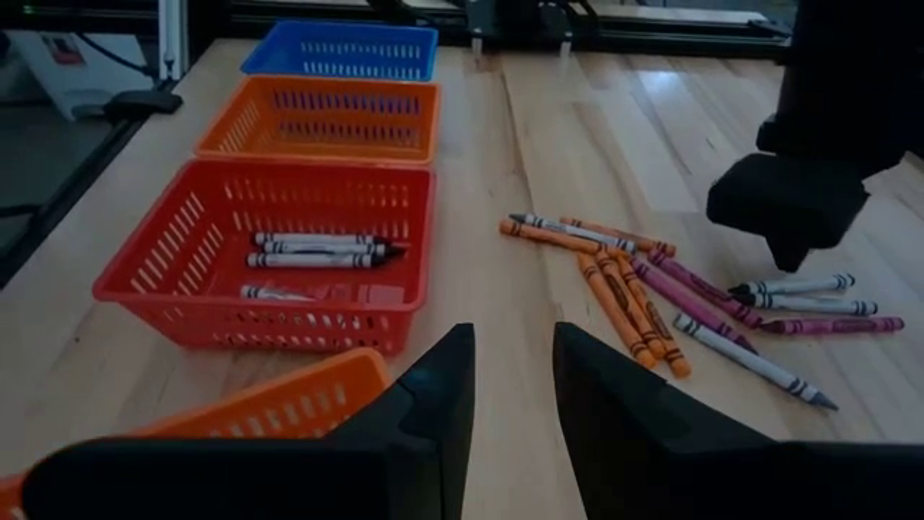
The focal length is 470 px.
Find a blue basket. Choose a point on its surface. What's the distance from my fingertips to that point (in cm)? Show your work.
Where the fingertips would meet: pixel (511, 342), depth: about 10.9 cm
Blue basket: pixel (306, 48), depth: about 45.8 cm
Ahead = object depth - fingertip depth = 45.8 - 10.9 = 34.9 cm
Right of the fingertips: about -16.7 cm
Down from the fingertips: about -22.8 cm
Total distance = sqrt(ahead^2 + right^2 + down^2) = sqrt(34.9^2 + (-16.7)^2 + (-22.8)^2) = 44.9 cm
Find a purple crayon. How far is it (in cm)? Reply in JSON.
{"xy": [685, 302], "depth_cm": 29.6}
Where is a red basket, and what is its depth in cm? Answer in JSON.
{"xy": [178, 272], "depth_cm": 26.5}
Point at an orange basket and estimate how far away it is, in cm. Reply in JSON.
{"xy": [322, 120], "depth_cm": 38.7}
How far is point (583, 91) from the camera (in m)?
0.502
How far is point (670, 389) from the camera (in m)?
0.073
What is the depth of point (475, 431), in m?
0.235
